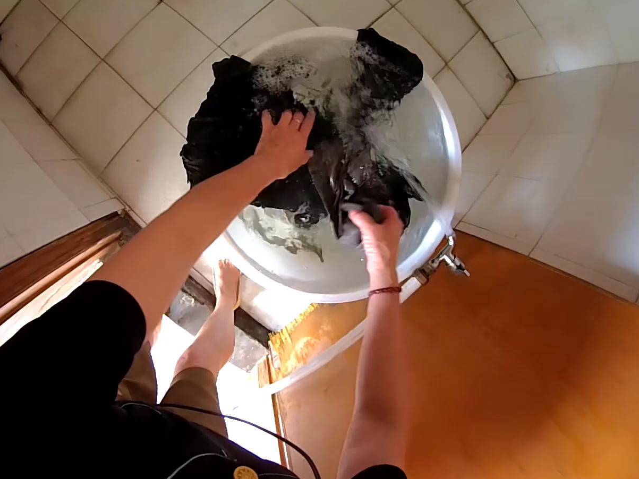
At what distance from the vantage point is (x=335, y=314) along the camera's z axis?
2.962 ft

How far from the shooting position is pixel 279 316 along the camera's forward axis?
1.125m

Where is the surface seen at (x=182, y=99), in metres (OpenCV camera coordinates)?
(-0.432, -0.453, 0.920)

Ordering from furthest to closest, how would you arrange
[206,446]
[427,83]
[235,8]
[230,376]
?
[230,376]
[235,8]
[427,83]
[206,446]

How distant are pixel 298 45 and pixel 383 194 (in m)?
0.308

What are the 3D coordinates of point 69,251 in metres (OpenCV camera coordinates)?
(-0.508, 0.031, 0.529)

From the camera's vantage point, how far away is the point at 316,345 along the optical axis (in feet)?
2.795

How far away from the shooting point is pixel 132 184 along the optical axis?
94.5 cm

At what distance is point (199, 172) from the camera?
1.622 feet

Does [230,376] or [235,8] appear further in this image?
[230,376]

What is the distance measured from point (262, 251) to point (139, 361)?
12.79 inches

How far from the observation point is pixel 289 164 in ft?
1.588

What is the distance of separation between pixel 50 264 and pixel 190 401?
377mm

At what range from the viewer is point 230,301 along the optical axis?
947mm

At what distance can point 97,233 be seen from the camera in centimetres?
67.2

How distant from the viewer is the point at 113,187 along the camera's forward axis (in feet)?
3.082

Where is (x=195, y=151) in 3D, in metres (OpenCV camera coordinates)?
(-0.195, -0.140, 0.482)

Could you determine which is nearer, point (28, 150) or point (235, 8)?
point (28, 150)

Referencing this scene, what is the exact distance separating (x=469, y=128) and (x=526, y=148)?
13.01 inches

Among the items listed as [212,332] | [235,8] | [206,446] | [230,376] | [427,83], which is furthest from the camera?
[230,376]

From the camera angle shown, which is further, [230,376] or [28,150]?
[230,376]

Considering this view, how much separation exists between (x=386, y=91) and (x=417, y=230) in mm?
289

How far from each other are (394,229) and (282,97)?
280mm
